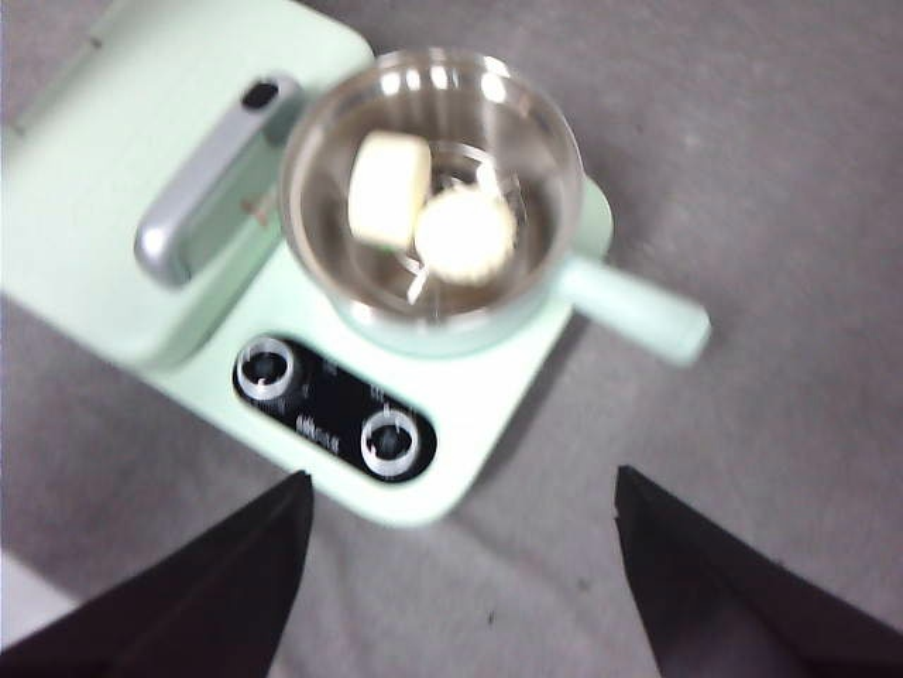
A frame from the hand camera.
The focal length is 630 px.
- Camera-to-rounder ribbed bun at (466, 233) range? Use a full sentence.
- The rounder ribbed bun at (466, 233) lies at roughly 33.2 cm from the camera.
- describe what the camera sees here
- A pale mint green countertop appliance with a metal-lined pot holding two whitish bun-like items sits on a grey surface, with dark gripper fingers at the bottom of the frame.
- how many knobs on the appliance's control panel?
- There are two knobs on the panel.
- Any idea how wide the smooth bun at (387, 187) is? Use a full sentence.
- To fit around the smooth bun at (387, 187), the fingers should spread 4.1 cm.
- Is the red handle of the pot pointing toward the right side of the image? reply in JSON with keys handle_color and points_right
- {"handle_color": "pale mint green, not red", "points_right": true}
